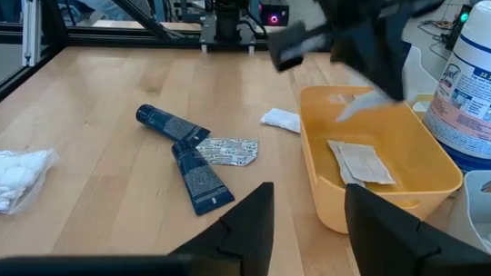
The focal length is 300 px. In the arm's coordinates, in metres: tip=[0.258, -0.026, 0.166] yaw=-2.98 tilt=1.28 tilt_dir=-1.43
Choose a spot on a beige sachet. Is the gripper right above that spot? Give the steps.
Beige sachet: at (359, 162)
Where the gripper would land: below the picture
Gap right in the picture ≈ 0.099 m
Gap up in the picture ≈ 0.224 m
Picture right, in the arm's axes = (cos(yaw), sin(yaw)) = (cos(-2.98), sin(-2.98)) = (-0.987, -0.161)
Picture up, in the arm's axes = (-sin(yaw), cos(yaw)) = (0.161, -0.987)
Move = gap right · picture right + gap up · picture up = 0.099 · (-0.987, -0.161) + 0.224 · (0.161, -0.987) = (-0.062, -0.237) m
Target = tip + move = (0.258, -0.026) + (-0.062, -0.237) = (0.196, -0.263) m
Distance to move = √((-0.062)² + (-0.237)²) = 0.245 m
Lined up (within 0.02 m)? 0.245 ≥ 0.02, so no
